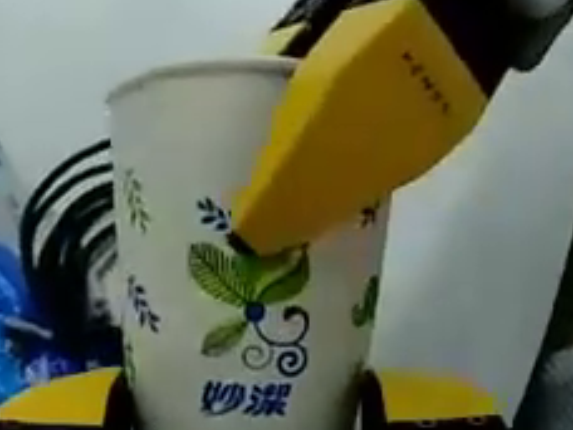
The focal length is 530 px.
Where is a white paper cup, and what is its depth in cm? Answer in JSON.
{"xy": [245, 348], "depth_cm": 9.5}
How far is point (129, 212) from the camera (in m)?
0.103
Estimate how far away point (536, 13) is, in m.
0.086
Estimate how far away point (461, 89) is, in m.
0.086
